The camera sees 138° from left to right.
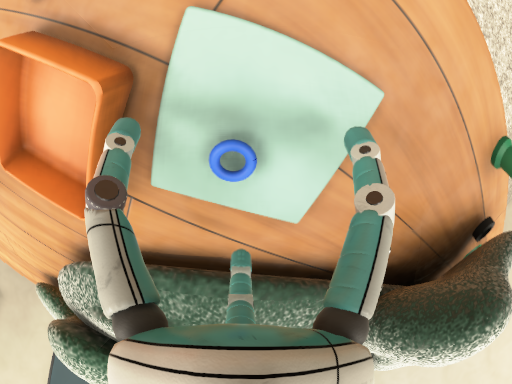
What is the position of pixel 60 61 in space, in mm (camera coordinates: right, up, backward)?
(-101, 67, -61)

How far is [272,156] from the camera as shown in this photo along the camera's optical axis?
0.139 meters

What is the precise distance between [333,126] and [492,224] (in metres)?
0.419

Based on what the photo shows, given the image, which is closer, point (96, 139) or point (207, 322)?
point (96, 139)

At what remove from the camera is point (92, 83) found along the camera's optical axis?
70mm

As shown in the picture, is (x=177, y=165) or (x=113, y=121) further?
(x=177, y=165)

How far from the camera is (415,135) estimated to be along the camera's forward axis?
135mm

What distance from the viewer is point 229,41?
9.1 cm

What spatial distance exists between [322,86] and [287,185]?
75 mm

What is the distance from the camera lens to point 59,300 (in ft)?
0.953

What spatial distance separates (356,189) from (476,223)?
40.0 cm

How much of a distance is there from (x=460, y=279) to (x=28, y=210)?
22.70 inches

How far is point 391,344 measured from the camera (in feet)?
0.513

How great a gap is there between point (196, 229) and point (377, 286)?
17.7 cm

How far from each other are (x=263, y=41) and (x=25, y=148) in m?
0.234

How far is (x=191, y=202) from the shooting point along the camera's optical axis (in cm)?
17.5

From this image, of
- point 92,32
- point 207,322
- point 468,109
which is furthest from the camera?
point 207,322

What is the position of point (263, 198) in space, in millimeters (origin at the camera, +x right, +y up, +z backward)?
(6, -5, -163)

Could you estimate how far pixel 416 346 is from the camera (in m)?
0.129

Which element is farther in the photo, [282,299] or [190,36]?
[282,299]

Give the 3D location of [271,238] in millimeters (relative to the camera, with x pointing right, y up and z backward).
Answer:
(16, -47, -210)

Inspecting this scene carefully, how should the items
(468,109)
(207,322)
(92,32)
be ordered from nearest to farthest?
1. (92,32)
2. (468,109)
3. (207,322)

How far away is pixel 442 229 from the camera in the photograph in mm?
227
